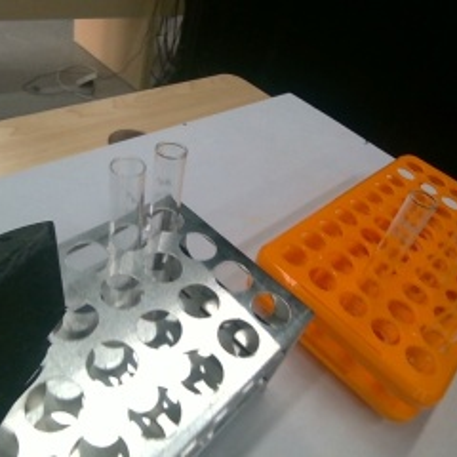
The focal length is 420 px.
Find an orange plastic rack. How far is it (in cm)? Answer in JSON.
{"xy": [387, 322], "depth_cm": 23.6}
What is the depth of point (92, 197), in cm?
31.9
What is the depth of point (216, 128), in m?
0.444
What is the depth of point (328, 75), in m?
1.201
